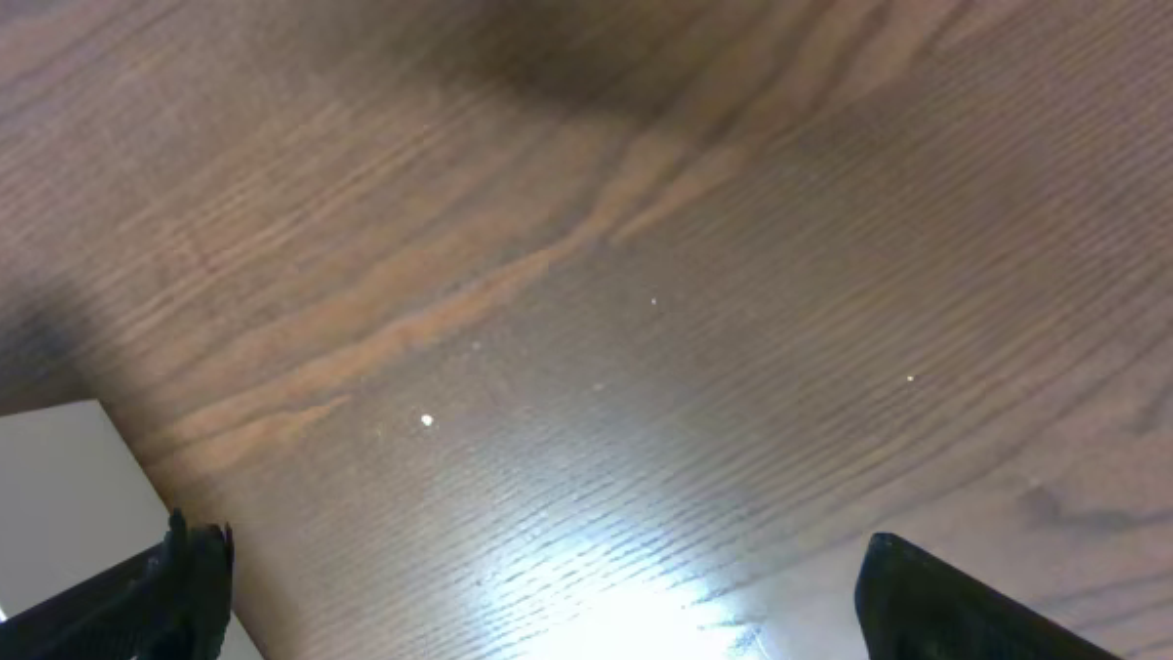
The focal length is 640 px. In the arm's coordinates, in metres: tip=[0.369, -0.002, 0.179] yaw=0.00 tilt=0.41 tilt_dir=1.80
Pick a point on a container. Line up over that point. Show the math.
Container: pixel (12, 510)
Going straight down, the gripper lands at: (586, 413)
Offset right in the image ≈ -0.211 m
Offset up in the image ≈ -0.032 m
Image right, in the arm's axes = (cos(yaw), sin(yaw)) = (cos(0.00), sin(0.00)) = (1.000, 0.000)
Image up, in the arm's axes = (-sin(yaw), cos(yaw)) = (0.000, 1.000)
Move = offset right × image right + offset up × image up = -0.211 × (1.000, 0.000) + (-0.032) × (0.000, 1.000) = (-0.211, -0.032) m
Goal = tip + move = (0.369, -0.002) + (-0.211, -0.032) = (0.158, -0.034) m
Length of the move = √((-0.211)² + (-0.032)²) = 0.213 m
Lined up already (within 0.02 m)? 0.213 ≥ 0.02, so no
